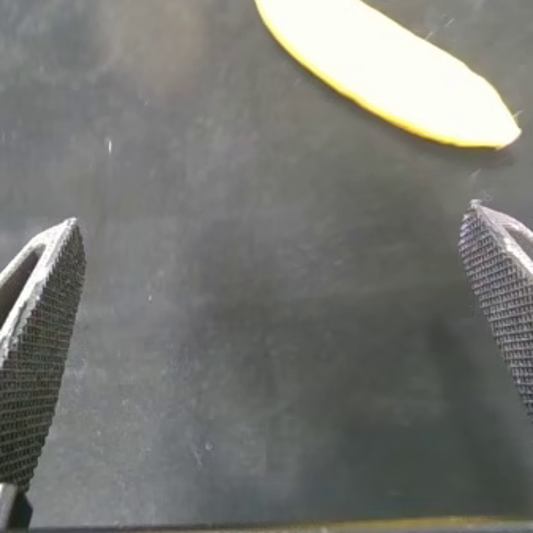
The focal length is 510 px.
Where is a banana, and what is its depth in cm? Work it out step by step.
Position in the image: (386, 68)
Endpoints: (351, 98), (401, 27)
Apparent size = √((401 − 351)² + (98 − 27)²) = 87 px
Physical size ≈ 4.0 cm
Depth = focal length × physical size / apparent size = 510 × 4.0 / 87 = 23.4 cm
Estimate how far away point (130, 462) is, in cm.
19.4
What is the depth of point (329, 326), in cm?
21.2
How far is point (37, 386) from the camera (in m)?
0.093
